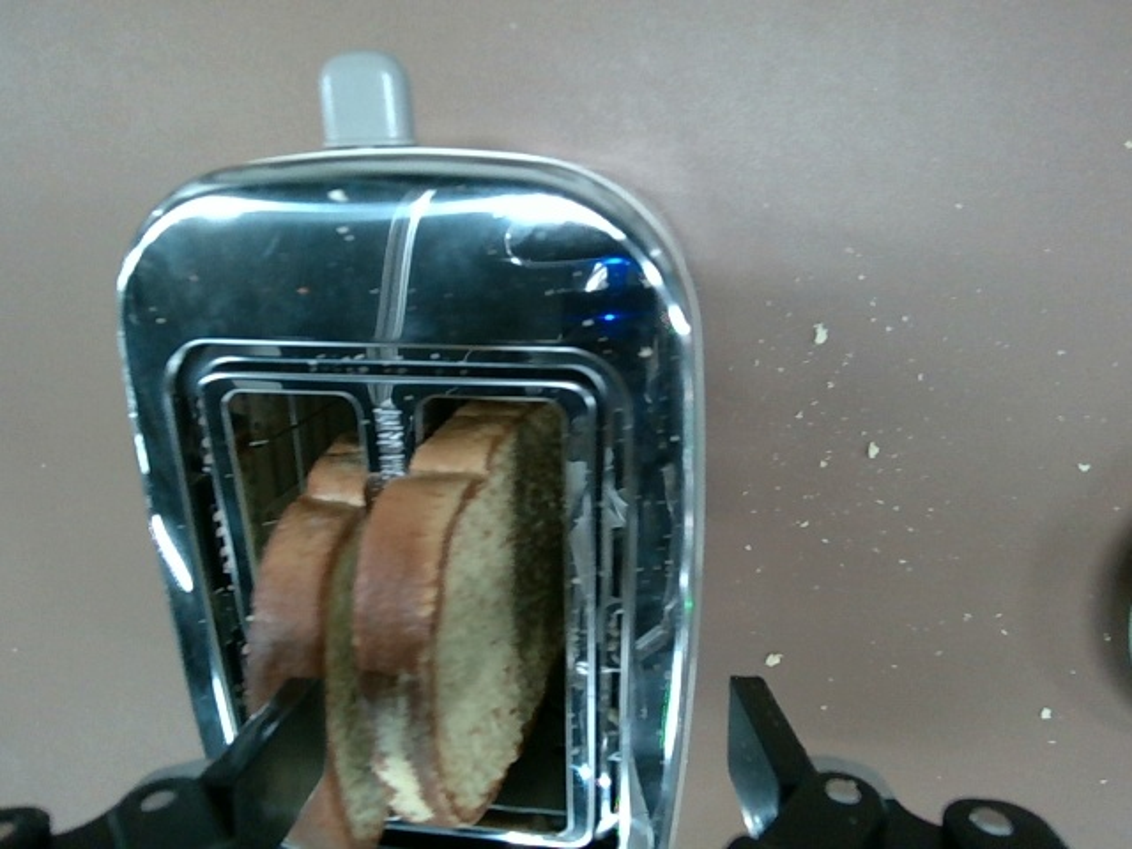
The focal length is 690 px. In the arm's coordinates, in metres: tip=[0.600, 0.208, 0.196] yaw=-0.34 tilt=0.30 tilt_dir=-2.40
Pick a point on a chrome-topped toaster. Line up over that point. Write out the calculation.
Chrome-topped toaster: at (425, 230)
Going straight down, the gripper lands at: (549, 618)
Gap right in the image ≈ -0.023 m
Gap up in the image ≈ 0.105 m
Image right, in the arm's axes = (cos(yaw), sin(yaw)) = (cos(-0.34), sin(-0.34)) = (0.943, -0.333)
Image up, in the arm's axes = (-sin(yaw), cos(yaw)) = (0.333, 0.943)
Move = gap right × image right + gap up × image up = -0.023 × (0.943, -0.333) + 0.105 × (0.333, 0.943) = (0.013, 0.107) m
Goal = tip + move = (0.600, 0.208) + (0.013, 0.107) = (0.613, 0.315) m
Length of the move = √(0.013² + 0.107²) = 0.108 m
Already lined up (within 0.02 m)? 0.108 ≥ 0.02, so no
